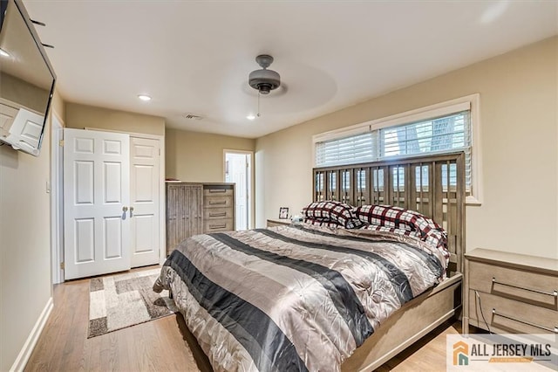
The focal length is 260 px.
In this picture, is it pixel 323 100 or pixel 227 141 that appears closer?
pixel 323 100

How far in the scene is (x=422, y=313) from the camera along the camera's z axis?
2.08 meters

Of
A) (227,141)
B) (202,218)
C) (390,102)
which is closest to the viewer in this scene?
(390,102)

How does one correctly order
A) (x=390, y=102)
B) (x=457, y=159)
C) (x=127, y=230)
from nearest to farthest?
(x=457, y=159) → (x=390, y=102) → (x=127, y=230)

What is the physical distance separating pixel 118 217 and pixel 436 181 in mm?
4214

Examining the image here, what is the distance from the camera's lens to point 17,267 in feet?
6.07

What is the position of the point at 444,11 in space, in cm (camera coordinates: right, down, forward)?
(112, -118, 179)

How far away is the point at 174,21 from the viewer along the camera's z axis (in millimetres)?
1889

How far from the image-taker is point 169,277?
2.58m

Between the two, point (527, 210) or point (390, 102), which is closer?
point (527, 210)

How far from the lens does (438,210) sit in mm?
2727

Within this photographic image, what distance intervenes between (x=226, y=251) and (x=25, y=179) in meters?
1.64

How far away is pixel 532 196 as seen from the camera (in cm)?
218

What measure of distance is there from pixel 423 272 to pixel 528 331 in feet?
2.56

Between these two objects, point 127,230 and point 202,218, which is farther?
point 202,218

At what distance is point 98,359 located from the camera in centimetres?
194

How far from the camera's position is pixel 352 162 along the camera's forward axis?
12.3ft

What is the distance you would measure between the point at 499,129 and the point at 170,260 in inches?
132

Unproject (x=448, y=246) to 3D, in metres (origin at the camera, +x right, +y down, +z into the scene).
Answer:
(1.72, 0.61, 2.67)

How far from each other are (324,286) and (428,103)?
2440mm

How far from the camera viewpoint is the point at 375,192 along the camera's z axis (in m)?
3.34

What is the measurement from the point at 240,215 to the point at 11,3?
18.1ft

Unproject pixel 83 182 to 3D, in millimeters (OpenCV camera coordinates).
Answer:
(-2715, -42, 3652)
